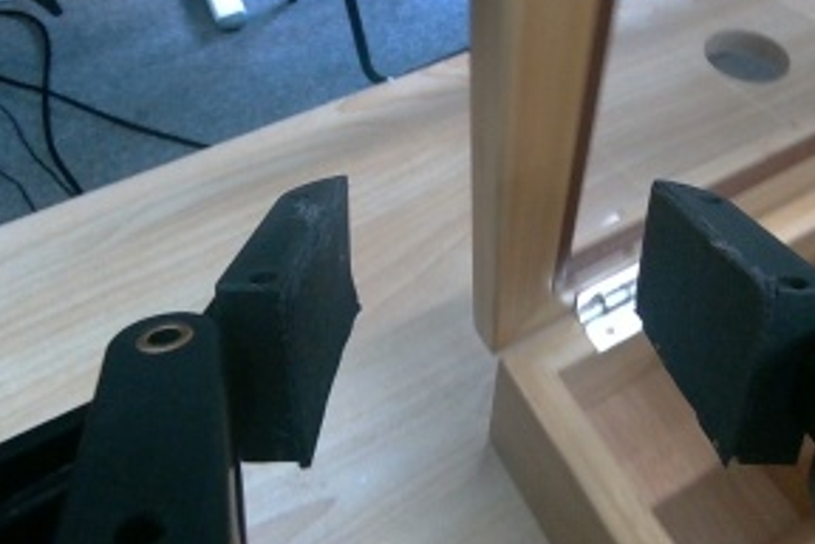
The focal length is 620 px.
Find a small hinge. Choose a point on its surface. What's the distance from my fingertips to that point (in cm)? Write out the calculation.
Where the fingertips would meet: pixel (494, 248), depth: about 11.4 cm
Small hinge: pixel (609, 321), depth: about 18.5 cm
Ahead = object depth - fingertip depth = 18.5 - 11.4 = 7.1 cm
Right of the fingertips: about 4.1 cm
Down from the fingertips: about 2.7 cm
Distance = sqrt(ahead^2 + right^2 + down^2) = sqrt(7.1^2 + 4.1^2 + 2.7^2) = 8.6 cm
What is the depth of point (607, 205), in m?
0.184
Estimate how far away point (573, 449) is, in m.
0.161
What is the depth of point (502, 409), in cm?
19.8
